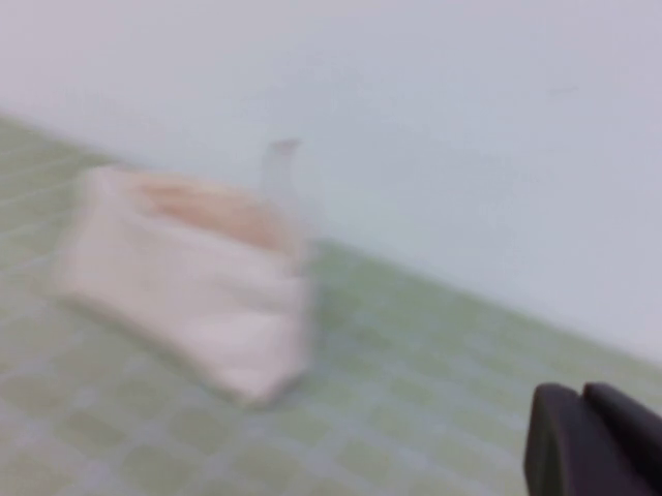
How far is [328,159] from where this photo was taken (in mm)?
619

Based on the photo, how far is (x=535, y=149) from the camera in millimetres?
538

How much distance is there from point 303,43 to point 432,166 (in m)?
0.165

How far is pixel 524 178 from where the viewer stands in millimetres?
552

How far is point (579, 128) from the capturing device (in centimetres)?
51.7

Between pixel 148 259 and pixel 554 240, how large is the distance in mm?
359

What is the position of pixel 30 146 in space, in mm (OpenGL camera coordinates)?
(-325, 126, -689)

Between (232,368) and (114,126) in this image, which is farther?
(114,126)

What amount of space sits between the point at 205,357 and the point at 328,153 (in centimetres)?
28.6

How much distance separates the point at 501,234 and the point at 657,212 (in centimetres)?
12.7

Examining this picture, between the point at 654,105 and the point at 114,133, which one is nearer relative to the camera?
the point at 654,105

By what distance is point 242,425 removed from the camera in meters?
0.399

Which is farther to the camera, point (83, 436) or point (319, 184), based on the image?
point (319, 184)

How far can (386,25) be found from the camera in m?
0.546

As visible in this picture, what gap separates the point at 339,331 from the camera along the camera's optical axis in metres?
0.511

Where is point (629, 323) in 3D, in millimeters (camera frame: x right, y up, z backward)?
(270, -56, -568)

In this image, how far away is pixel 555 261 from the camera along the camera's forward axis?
22.50 inches

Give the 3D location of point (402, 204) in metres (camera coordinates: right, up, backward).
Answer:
(0.071, 0.056, -0.606)

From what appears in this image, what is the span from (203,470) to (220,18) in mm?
432

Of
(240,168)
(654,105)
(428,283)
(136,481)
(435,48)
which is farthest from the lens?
(240,168)

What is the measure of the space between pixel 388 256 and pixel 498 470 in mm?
265

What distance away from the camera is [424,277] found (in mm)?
619

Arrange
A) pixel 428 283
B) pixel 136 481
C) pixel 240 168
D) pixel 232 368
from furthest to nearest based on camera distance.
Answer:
pixel 240 168, pixel 428 283, pixel 232 368, pixel 136 481
